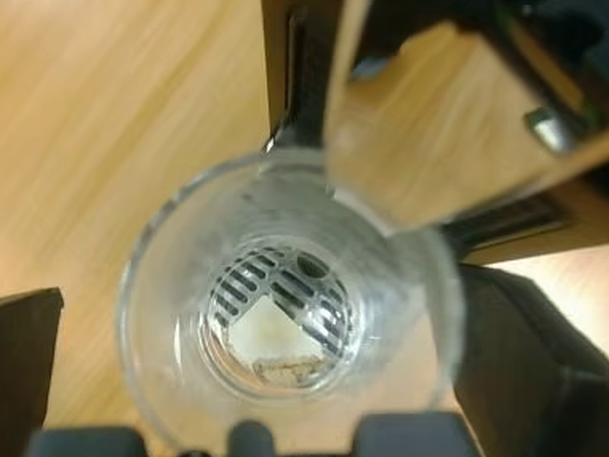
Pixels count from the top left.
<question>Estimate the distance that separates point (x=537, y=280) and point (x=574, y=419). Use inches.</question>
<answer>5.7 in</answer>
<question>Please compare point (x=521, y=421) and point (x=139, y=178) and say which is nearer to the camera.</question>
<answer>point (x=521, y=421)</answer>
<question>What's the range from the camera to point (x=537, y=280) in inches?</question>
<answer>8.3 in</answer>
